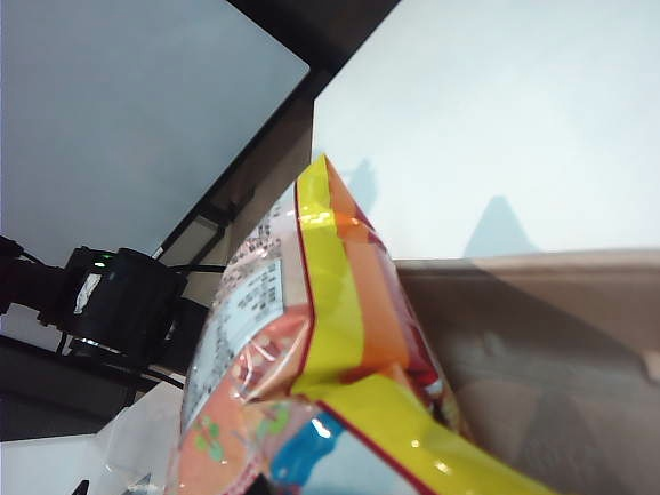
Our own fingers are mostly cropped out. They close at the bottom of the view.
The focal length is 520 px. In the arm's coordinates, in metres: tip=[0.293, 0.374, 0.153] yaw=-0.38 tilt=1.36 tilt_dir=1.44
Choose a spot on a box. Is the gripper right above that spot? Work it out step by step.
Box: pixel (571, 376)
Where the gripper would land: below the image
Gap right in the image ~ -0.004 m
Gap up in the image ~ 0.065 m
Image right, in the arm's axes = (cos(yaw), sin(yaw)) = (cos(-0.38), sin(-0.38)) = (0.929, -0.371)
Image up, in the arm's axes = (-sin(yaw), cos(yaw)) = (0.371, 0.929)
Move = gap right * image right + gap up * image up = -0.004 * (0.929, -0.371) + 0.065 * (0.371, 0.929) = (0.020, 0.062) m
Goal = tip + move = (0.293, 0.374) + (0.020, 0.062) = (0.313, 0.436) m
Distance to move = sqrt(0.020**2 + 0.062**2) = 0.065 m
Lined up (within 0.02 m)? 0.065 >= 0.02, so no
